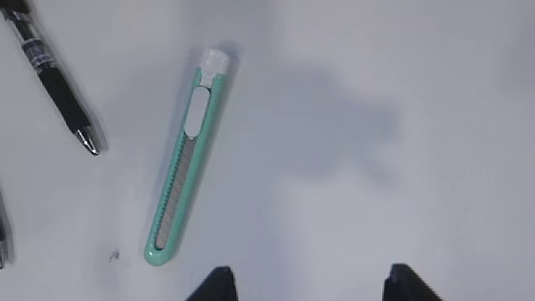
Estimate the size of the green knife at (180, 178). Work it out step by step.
Actual size: about 12.7 cm
Endpoints: (156, 265), (218, 50)
Size in the image = sqrt((218 - 156)^2 + (265 - 50)^2) = 224 px
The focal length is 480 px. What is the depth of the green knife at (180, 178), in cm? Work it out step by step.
Depth = focal length * actual size / size in the image = 480 * 12.7 / 224 = 27.2 cm
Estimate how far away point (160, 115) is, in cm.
28.1
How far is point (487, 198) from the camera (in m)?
0.28
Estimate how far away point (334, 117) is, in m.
0.28
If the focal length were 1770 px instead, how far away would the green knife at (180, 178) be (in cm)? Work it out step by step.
Depth = focal length * actual size / size in the image = 1770 * 12.7 / 224 = 100.4 cm
